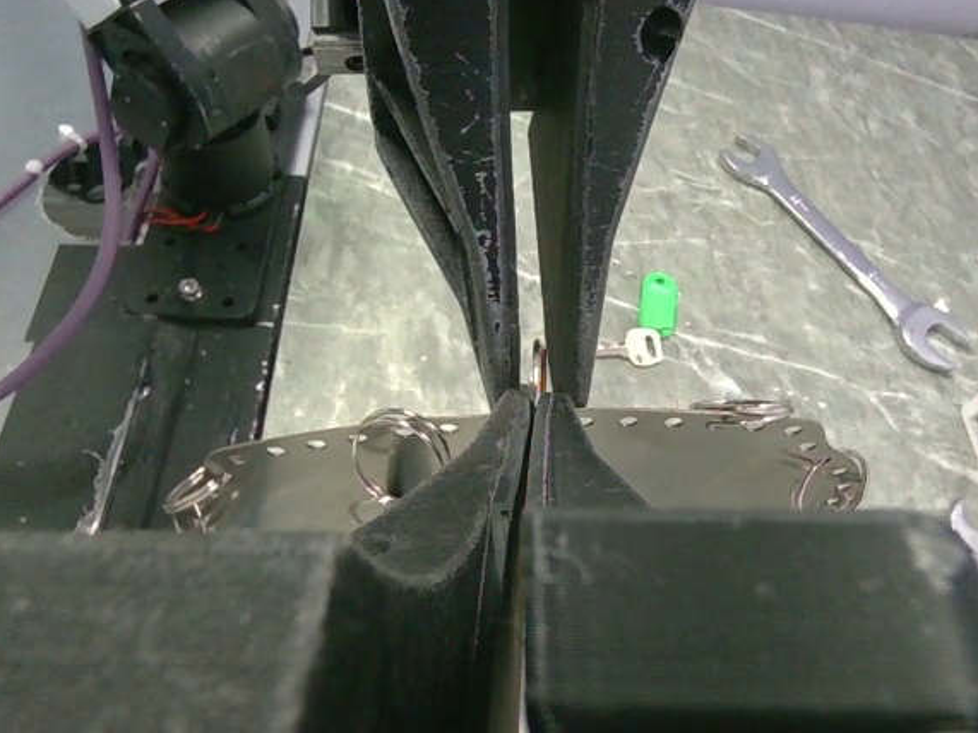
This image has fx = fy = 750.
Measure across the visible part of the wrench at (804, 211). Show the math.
Actual span: about 20.1 cm
Opposite edges: (735, 142), (929, 336)
Span in pixels = sqrt((929 - 735)^2 + (336 - 142)^2) = 274 px
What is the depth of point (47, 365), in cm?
38.3
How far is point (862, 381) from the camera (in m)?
0.470
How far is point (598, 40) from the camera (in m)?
0.126
